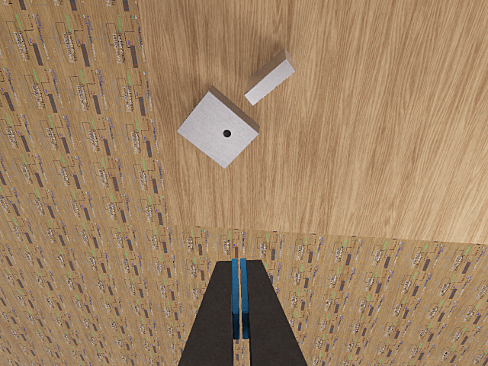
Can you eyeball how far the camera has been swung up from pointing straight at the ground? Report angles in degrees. 32°
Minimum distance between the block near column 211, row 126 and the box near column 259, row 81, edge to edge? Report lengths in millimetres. 39 mm
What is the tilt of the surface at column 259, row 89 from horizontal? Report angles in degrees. 1°
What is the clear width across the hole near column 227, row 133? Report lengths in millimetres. 12 mm
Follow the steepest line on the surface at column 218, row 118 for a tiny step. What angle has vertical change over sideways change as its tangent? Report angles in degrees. 0°
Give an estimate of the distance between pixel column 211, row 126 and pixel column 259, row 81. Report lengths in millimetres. 117 mm
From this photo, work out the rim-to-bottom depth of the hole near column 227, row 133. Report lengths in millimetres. 23 mm
